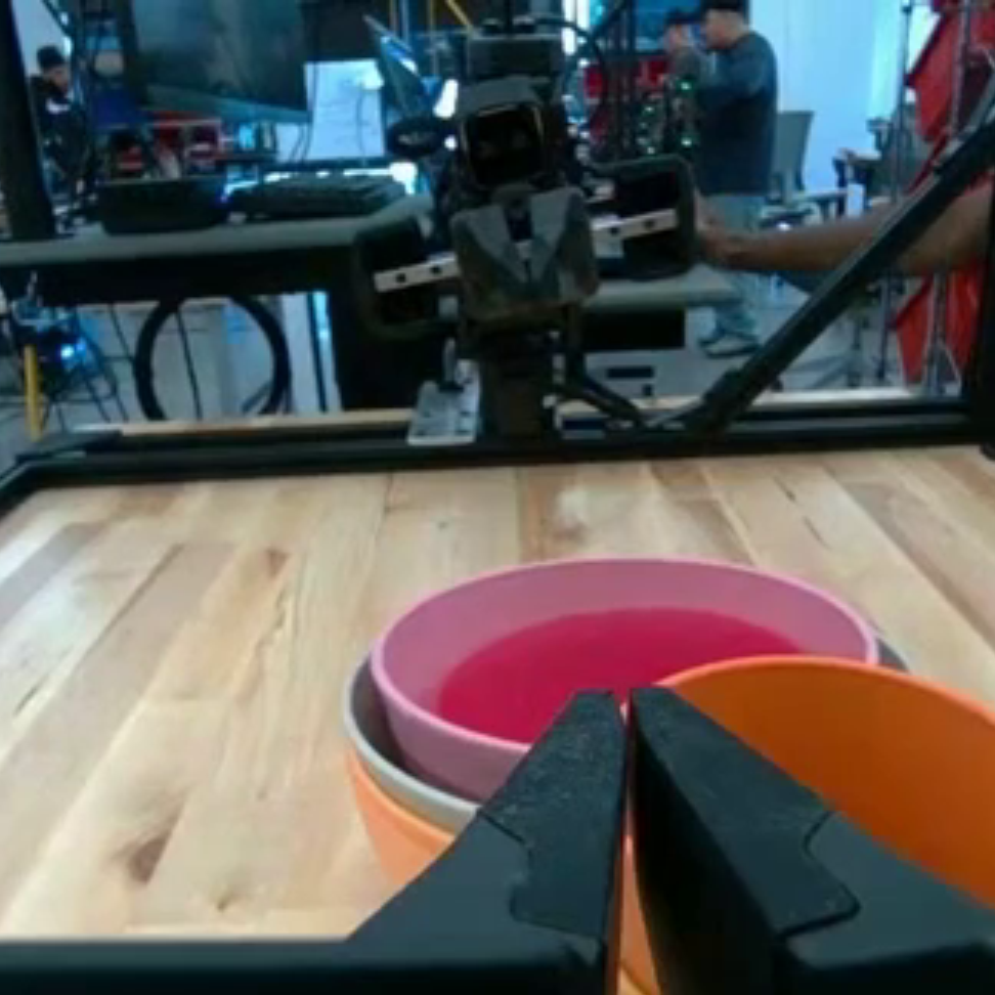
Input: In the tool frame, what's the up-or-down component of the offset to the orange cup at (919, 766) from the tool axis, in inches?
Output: 1.8 inches down.
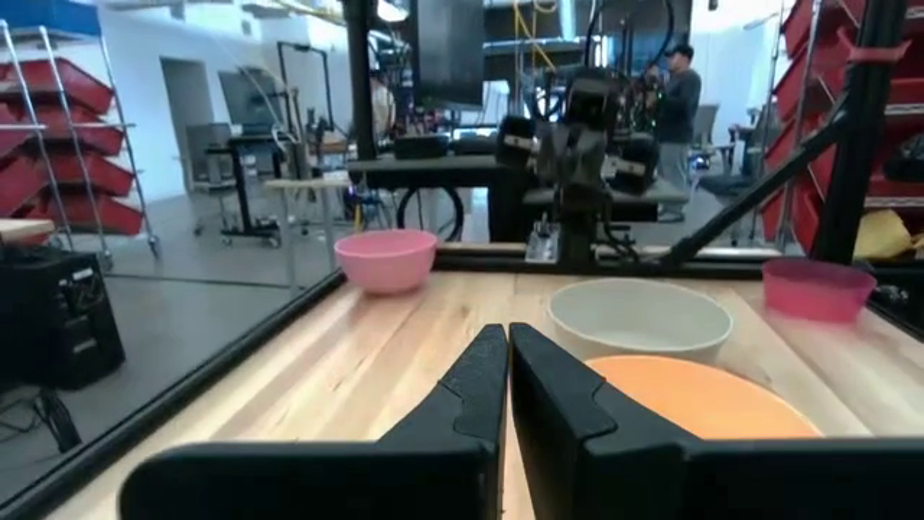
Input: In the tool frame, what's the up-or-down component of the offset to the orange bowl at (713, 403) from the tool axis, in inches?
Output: 6.1 inches down.
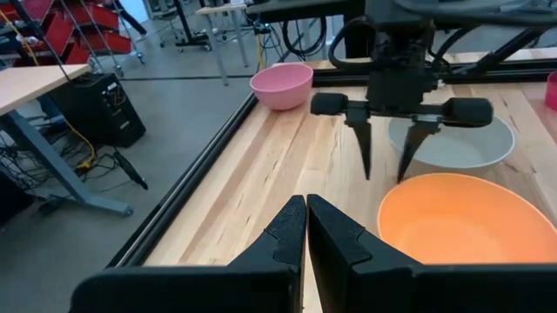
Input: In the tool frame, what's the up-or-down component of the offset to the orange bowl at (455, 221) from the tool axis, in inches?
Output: 5.8 inches down.
